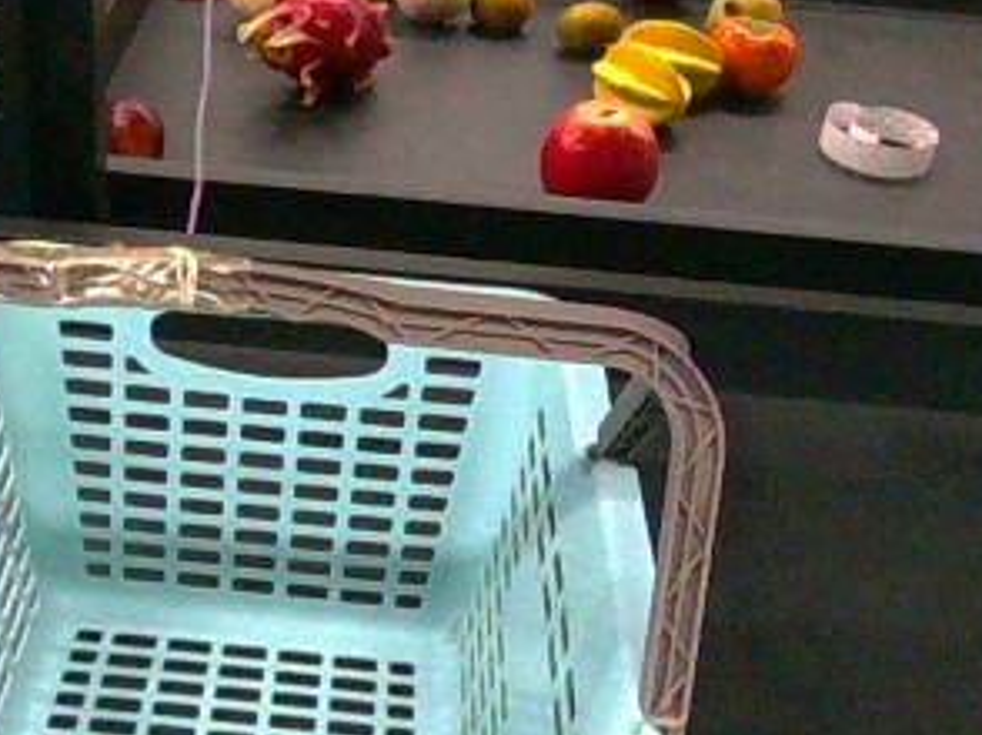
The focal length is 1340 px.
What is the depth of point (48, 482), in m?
0.658
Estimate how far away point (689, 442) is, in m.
0.374
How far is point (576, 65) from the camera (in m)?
1.415
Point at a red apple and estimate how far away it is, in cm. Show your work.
Pixel: (602, 141)
Edges: (542, 150), (659, 150)
Size in pixels = 659 − 542 = 117 px
Actual size ≈ 9.5 cm
Distance from the camera = focal length × actual size / size in pixels = 1340 × 9.5 / 117 = 108.8 cm
